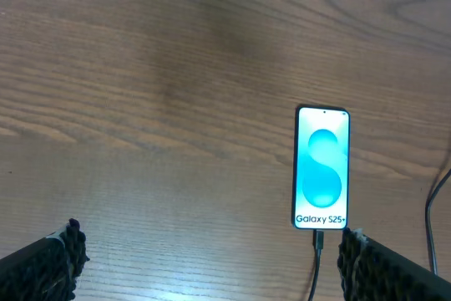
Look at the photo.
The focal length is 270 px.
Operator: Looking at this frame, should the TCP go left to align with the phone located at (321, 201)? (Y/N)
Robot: N.
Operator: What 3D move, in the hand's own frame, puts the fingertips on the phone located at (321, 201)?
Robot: 13.8 cm to the right / 14.0 cm down / 21.5 cm forward.
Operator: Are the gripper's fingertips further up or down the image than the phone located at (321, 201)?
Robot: Down.
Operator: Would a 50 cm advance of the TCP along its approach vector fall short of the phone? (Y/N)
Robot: N.
